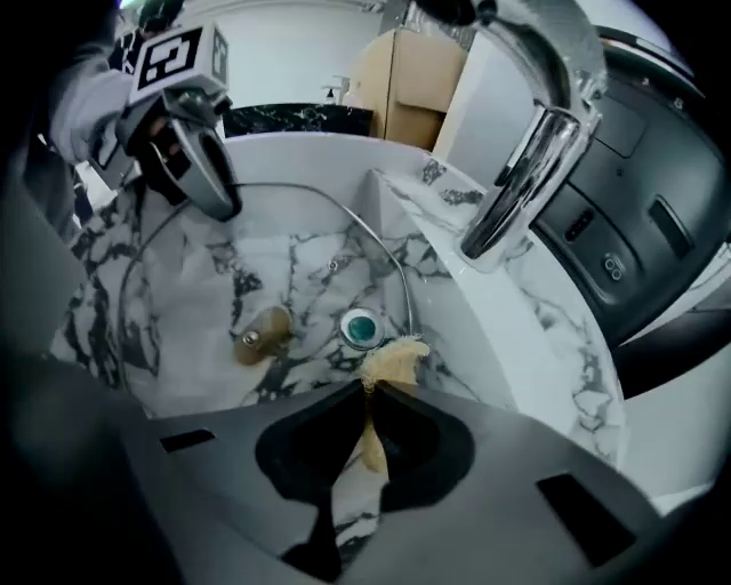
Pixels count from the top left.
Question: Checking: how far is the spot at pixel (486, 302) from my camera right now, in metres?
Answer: 0.115 meters

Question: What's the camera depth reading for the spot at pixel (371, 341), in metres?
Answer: 0.218 meters

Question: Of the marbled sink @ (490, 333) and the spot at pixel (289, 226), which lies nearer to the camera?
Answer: the marbled sink @ (490, 333)

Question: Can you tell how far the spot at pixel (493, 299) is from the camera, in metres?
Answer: 0.118 meters

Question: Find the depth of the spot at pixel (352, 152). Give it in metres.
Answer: 0.204 meters

